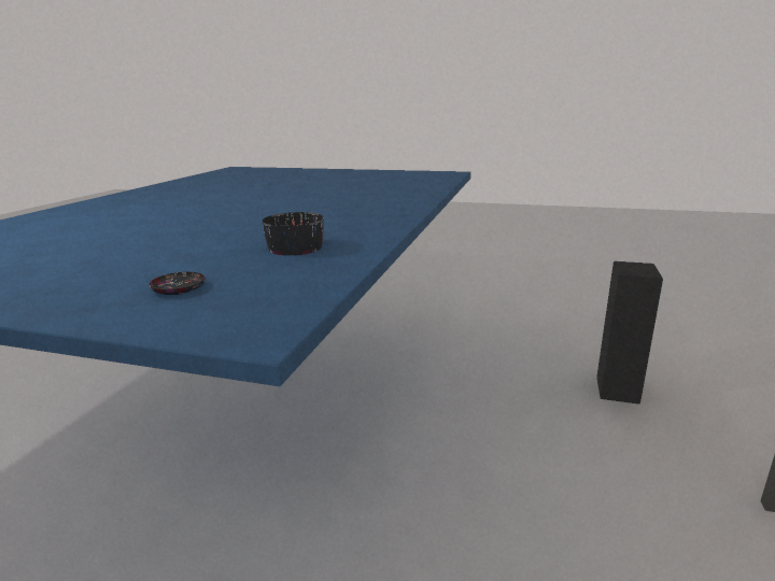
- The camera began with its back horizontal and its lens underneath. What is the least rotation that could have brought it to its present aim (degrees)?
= 69
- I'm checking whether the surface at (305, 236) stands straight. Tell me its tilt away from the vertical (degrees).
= 6
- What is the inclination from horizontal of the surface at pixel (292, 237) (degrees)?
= 84
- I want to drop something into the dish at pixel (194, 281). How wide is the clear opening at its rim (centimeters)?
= 8.3
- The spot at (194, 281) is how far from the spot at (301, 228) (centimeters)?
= 22.8
